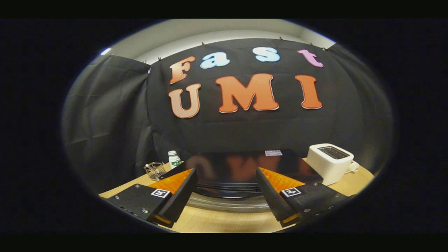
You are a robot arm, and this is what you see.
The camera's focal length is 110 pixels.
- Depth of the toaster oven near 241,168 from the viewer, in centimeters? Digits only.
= 30.3
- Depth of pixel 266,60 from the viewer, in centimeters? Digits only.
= 53.6
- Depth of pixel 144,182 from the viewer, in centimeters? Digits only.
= 46.6
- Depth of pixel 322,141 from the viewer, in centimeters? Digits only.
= 54.3
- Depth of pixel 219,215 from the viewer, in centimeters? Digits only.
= 23.7
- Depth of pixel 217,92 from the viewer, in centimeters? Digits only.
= 66.4
